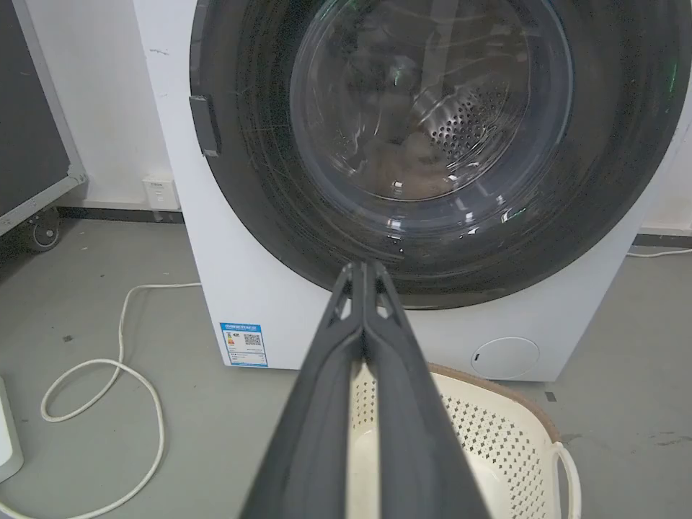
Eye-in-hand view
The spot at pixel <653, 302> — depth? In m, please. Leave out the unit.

0.831

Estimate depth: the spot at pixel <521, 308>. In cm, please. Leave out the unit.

52.6

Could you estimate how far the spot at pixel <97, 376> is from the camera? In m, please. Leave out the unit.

0.687

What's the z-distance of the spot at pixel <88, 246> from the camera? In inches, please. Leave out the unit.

41.8

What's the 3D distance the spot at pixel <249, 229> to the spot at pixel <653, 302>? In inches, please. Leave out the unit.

39.0

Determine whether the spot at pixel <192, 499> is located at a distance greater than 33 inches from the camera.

no

